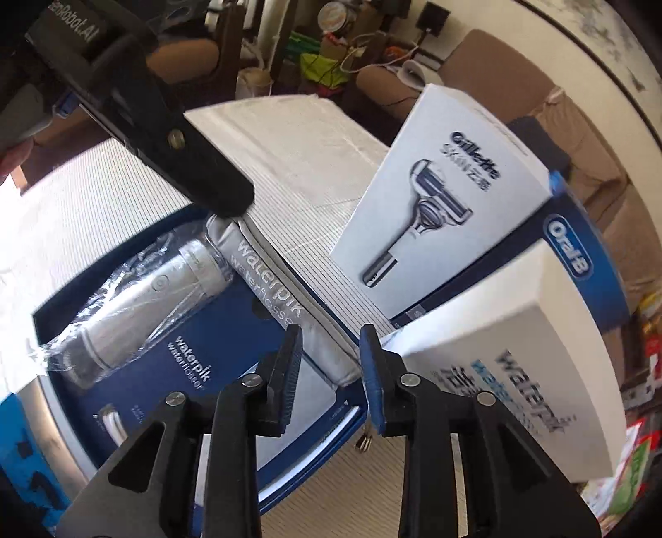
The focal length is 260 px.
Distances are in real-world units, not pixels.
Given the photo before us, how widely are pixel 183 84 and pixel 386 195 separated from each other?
95.3 centimetres

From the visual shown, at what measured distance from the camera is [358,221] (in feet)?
0.729

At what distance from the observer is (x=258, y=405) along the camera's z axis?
68 mm

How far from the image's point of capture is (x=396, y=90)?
0.813 m

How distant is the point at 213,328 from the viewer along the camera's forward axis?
0.165 meters

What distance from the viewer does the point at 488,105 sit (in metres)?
0.948

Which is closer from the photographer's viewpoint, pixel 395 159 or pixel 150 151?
pixel 150 151

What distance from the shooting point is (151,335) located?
14.3 centimetres

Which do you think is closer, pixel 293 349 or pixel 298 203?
pixel 293 349

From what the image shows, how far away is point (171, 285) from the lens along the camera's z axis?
0.153 m

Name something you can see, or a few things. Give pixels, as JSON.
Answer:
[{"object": "grey pouch", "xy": [269, 273]}, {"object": "Gillette box", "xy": [438, 198]}]

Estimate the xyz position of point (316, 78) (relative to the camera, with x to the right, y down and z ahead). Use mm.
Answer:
(-66, -1054, 1132)

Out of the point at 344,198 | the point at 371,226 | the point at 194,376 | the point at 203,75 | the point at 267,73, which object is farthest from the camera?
the point at 267,73

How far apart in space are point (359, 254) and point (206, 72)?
1000 millimetres

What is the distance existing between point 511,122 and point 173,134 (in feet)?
4.463

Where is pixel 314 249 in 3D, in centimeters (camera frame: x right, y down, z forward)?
(-1.4, -2.1, 26.0)

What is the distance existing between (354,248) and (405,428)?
19.1 cm

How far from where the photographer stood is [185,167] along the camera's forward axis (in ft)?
0.288
